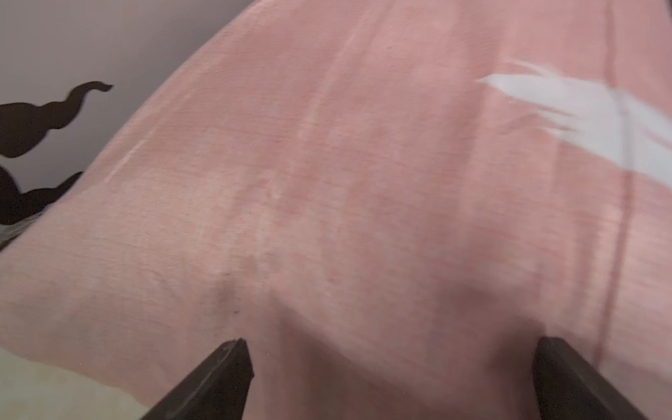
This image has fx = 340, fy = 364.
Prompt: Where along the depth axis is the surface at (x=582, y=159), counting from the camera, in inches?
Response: About 4.1 inches from the camera.

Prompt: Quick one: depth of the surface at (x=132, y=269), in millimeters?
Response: 135 millimeters, roughly.

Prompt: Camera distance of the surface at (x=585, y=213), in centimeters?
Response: Around 9.6 centimeters.

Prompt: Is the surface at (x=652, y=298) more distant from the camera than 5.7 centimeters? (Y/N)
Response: Y.

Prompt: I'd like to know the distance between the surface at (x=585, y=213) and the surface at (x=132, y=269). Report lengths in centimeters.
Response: About 15.2 centimeters apart.

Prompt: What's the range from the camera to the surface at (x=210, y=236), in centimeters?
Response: Somewhere near 12.7 centimeters.

